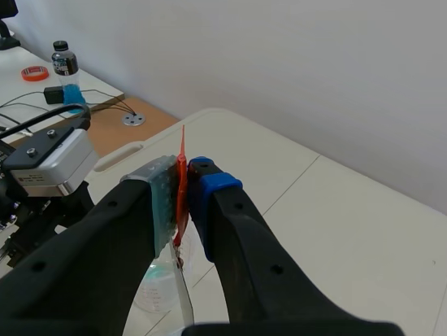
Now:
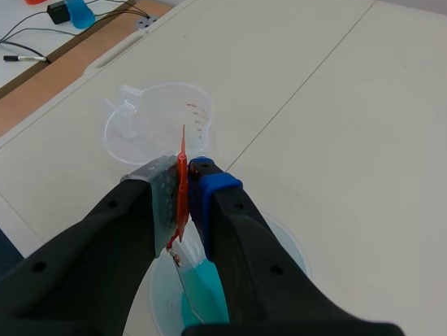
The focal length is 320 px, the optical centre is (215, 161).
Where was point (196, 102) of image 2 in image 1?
hidden
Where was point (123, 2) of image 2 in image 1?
[113, 96]
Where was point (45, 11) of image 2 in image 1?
[41, 92]
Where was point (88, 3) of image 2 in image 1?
[82, 92]
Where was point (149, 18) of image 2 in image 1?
[135, 115]
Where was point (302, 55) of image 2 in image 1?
[264, 190]
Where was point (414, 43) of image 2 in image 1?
[345, 194]
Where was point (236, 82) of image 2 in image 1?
hidden
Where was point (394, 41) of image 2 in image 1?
[331, 190]
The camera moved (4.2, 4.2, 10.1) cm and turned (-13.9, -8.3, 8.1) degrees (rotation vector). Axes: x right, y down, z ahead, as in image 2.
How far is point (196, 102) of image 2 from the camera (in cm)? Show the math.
Match in image 1: hidden, so can't triangulate
Estimated depth ≈ 39.5 cm
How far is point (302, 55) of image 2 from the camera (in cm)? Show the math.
Match in image 1: (264, 190)
Lens distortion: small
Corrected for the turn = (264, 190) rotated by (13.9, 8.3, -8.1) degrees = (312, 101)
Parallax in y = 101 - 55 = 46 px
Pixels from centre = 101 - 161 = -60 px
Depth = (focal length * move down - pixels from centre * move ahead) / parallax = (320 * 4.2 - (-60) * 10.1) / 46 = (1344 - (-606)) / 46 = 1950 / 46 = 42.4 cm
